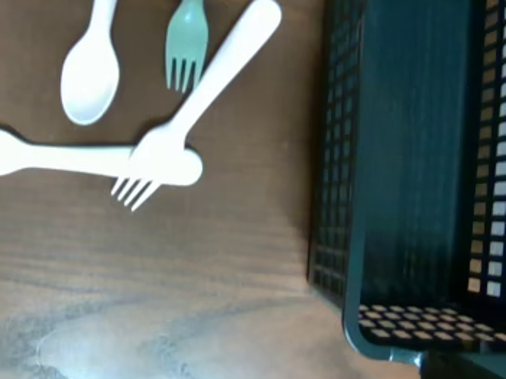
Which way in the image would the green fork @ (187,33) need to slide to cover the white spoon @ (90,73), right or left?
left
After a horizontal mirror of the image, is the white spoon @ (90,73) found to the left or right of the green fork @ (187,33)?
right
